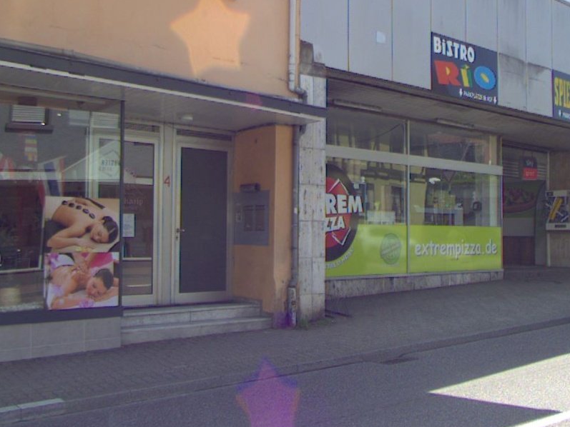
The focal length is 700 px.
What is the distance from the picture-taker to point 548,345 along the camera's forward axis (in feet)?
28.8

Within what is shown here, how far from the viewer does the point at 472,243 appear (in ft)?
50.4

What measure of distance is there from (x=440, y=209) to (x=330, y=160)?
12.2ft

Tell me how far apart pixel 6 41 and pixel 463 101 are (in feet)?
29.0

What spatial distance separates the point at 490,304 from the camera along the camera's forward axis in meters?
11.7

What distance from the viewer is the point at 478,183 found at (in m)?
16.0

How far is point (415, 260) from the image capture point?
14104 mm

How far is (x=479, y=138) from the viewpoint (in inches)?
633

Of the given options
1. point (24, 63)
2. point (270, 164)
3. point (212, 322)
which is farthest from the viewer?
point (270, 164)

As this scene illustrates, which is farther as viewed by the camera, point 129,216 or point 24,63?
point 129,216

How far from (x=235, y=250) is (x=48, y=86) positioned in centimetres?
372

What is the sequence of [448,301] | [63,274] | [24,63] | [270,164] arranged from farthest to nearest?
[448,301] → [270,164] → [63,274] → [24,63]

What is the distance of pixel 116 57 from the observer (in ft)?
26.7

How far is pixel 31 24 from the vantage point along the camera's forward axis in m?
7.55

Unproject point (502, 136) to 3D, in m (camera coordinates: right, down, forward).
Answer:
(5.36, -1.85, 17.54)

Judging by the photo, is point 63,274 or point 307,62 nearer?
point 63,274

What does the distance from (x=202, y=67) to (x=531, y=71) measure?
8.14 m

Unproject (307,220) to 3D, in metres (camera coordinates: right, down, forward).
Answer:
(0.33, 0.11, 10.14)

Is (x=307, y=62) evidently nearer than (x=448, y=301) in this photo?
Yes

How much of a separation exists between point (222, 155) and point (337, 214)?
2.98 m

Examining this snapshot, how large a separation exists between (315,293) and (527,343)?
293 cm

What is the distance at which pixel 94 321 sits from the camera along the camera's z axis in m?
7.91

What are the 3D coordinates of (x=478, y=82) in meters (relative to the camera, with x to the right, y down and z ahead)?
(3.59, -2.34, 13.16)
